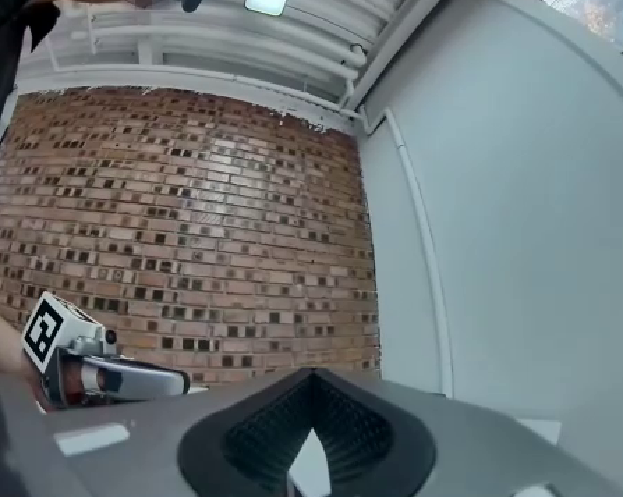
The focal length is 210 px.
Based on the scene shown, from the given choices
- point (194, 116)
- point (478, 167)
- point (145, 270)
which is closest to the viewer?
point (478, 167)

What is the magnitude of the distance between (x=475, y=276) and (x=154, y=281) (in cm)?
123.1

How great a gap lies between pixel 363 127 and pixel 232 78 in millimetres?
980

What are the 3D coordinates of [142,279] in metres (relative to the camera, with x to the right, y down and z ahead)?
(-0.685, 0.113, 0.719)

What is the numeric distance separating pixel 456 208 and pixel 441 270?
0.26 m

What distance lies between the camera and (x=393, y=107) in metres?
1.17

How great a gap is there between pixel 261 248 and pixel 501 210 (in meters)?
0.97

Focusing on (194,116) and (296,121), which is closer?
(194,116)

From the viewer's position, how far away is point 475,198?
0.67 metres

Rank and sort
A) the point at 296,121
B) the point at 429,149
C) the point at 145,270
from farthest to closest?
the point at 296,121, the point at 429,149, the point at 145,270

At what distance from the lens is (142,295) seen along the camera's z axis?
0.70 meters

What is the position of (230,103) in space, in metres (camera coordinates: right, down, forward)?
(-0.529, -0.964, 1.215)

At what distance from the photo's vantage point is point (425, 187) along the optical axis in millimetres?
910

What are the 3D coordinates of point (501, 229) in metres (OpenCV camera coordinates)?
(0.639, -0.078, 0.572)

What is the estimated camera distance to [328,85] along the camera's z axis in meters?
1.57

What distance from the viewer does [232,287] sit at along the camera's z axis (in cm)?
85.1

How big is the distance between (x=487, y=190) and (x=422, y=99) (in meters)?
0.68

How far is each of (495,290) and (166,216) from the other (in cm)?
132.0

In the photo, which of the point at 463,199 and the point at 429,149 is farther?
the point at 429,149

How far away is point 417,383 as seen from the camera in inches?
29.77

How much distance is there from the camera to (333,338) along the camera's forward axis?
0.94 metres

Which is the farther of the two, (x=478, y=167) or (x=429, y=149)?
(x=429, y=149)

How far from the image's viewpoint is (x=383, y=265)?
1116 mm
